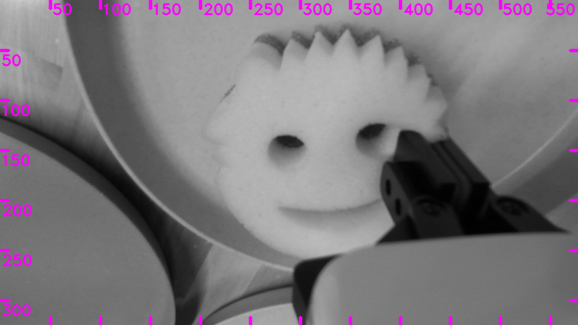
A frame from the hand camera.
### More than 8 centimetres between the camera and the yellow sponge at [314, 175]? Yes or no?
yes

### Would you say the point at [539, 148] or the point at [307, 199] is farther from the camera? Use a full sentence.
Of the point at [539, 148] and the point at [307, 199], the one sitting further away is the point at [539, 148].

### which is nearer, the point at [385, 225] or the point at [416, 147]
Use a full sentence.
Between the point at [416, 147] and the point at [385, 225], the nearer to the camera turns out to be the point at [416, 147].

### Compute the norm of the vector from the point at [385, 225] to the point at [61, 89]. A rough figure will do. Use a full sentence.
The distance separating the point at [385, 225] and the point at [61, 89] is roughly 17 centimetres.

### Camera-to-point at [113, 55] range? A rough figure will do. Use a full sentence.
Looking through the camera, the point at [113, 55] is about 17 centimetres away.

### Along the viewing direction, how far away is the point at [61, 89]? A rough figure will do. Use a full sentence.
The camera is separated from the point at [61, 89] by 18 centimetres.

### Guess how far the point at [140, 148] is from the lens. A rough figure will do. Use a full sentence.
Measured from the camera, the point at [140, 148] is 18 centimetres away.

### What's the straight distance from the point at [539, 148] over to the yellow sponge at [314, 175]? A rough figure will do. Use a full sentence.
From the point at [539, 148] to the yellow sponge at [314, 175] it is 13 centimetres.

